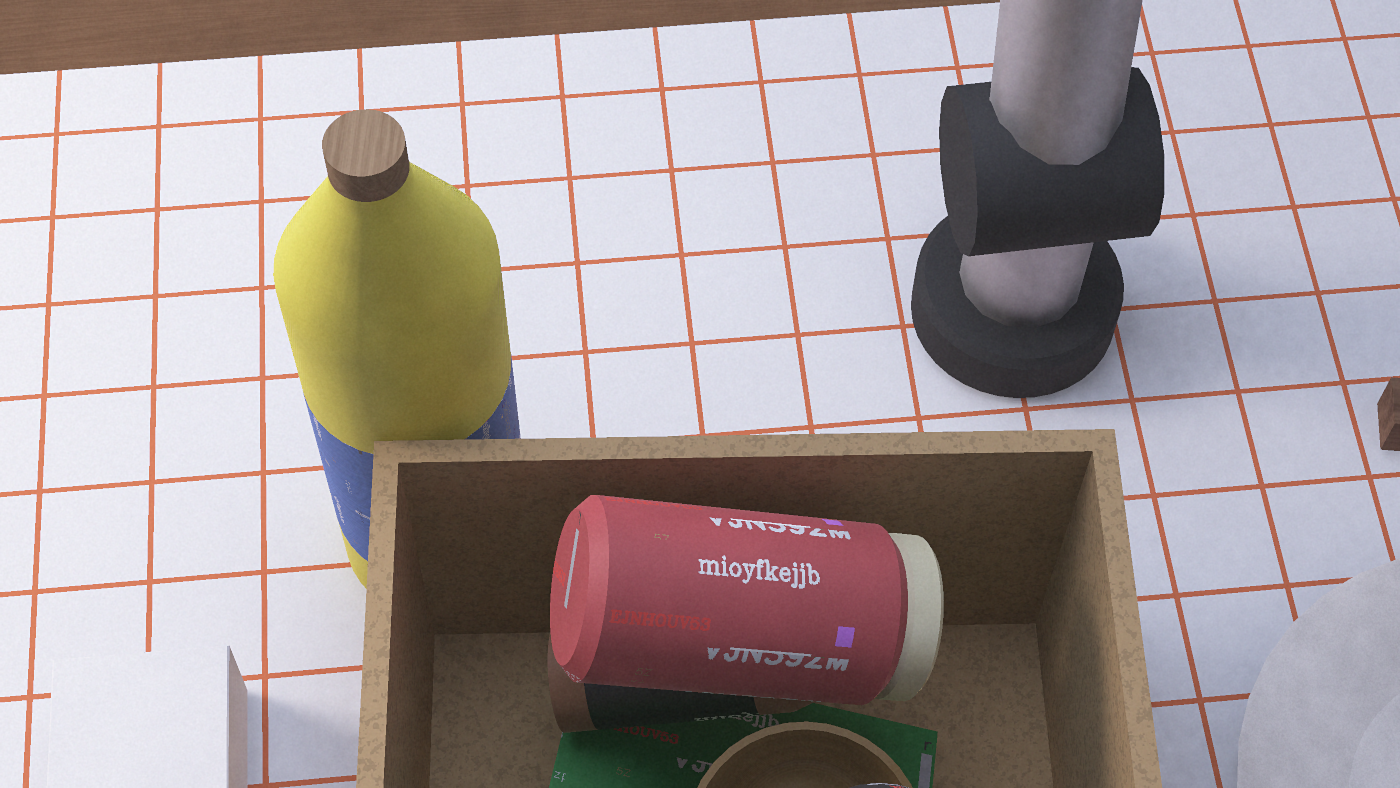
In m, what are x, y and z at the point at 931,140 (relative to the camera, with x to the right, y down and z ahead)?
(0.122, -0.134, 1.219)

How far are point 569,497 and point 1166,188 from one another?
41.7 cm

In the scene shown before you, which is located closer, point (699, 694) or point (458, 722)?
point (699, 694)

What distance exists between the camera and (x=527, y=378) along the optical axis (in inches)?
44.98

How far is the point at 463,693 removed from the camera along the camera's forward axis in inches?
41.51

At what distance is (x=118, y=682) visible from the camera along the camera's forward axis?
1.002 m

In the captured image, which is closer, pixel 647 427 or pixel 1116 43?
pixel 1116 43

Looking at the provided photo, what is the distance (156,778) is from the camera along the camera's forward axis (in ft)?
3.216

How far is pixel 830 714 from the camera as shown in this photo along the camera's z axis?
103.2 centimetres

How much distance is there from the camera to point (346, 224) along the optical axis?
2.781 feet

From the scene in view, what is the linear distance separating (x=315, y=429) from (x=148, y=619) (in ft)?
0.554

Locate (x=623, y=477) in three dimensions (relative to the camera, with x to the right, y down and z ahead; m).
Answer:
(-0.031, 0.034, 0.940)

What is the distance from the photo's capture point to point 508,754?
1040 mm

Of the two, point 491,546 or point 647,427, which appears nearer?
point 491,546

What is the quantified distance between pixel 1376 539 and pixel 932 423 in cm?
21.9

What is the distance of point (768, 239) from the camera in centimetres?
118.6

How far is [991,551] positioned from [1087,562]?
0.229 ft
